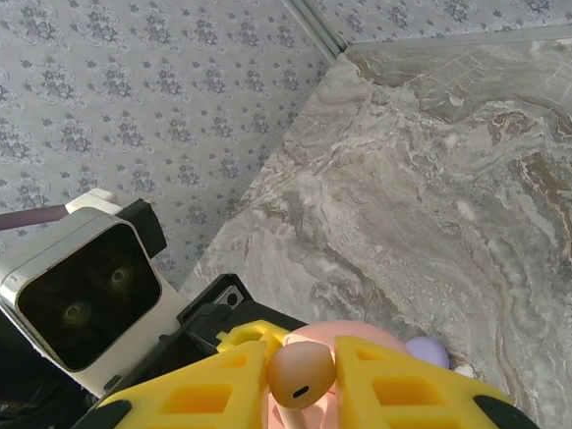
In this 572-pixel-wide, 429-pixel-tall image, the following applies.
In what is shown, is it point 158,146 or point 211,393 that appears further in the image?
point 158,146

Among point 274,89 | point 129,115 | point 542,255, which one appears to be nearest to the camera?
point 542,255

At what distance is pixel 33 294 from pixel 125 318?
1.35 inches

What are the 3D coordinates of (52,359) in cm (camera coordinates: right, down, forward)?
(-7.4, 4.6, 12.3)

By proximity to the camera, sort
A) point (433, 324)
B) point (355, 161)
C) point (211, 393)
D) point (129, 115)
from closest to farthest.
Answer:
point (211, 393) → point (433, 324) → point (355, 161) → point (129, 115)

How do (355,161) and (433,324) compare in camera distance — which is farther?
(355,161)

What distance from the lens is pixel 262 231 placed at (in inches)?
26.28

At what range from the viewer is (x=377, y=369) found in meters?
0.07

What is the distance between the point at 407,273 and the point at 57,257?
395 mm

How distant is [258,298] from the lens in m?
0.59

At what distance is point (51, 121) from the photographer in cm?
60.7

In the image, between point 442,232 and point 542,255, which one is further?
point 442,232

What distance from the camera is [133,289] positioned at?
0.13m

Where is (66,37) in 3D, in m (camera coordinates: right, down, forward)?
(-0.334, -0.269, 0.586)

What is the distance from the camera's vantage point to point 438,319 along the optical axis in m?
0.39

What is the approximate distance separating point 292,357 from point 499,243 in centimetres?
37.6

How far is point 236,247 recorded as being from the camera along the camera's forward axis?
2.284 ft

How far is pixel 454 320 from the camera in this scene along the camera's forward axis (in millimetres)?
382

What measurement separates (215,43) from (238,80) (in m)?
0.08

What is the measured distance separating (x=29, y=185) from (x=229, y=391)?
2.231 feet

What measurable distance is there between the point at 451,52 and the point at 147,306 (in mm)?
597

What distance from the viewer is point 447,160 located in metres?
0.48

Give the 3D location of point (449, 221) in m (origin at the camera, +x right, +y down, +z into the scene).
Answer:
(0.190, 0.008, 0.439)
